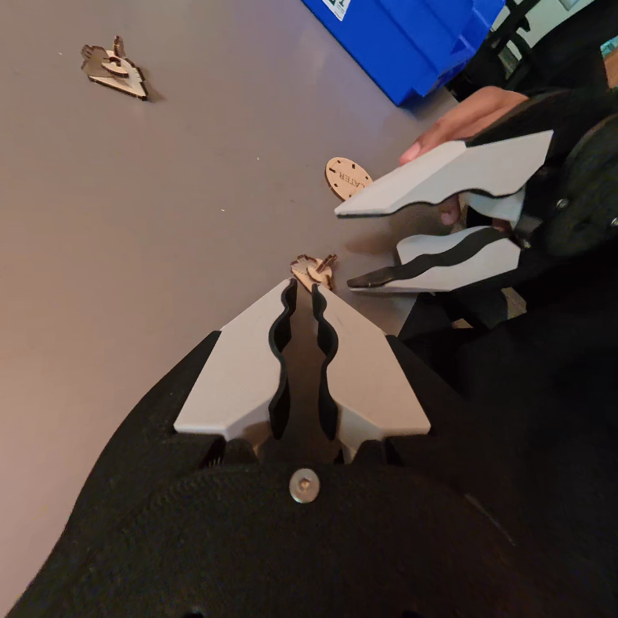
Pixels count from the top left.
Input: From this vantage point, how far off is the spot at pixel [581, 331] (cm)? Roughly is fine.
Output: 20 cm
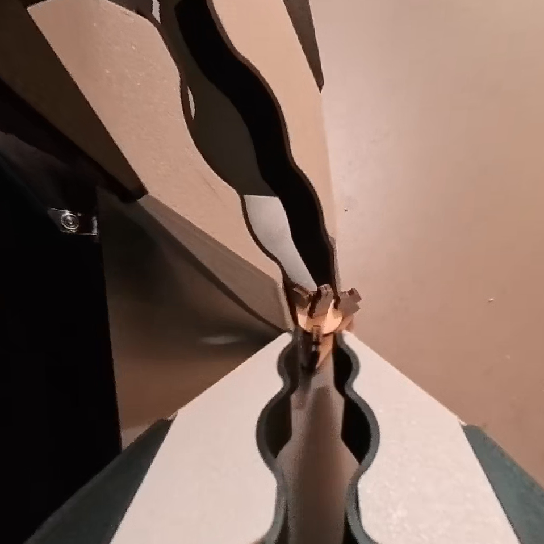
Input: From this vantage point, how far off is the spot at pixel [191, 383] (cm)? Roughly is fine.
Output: 15 cm
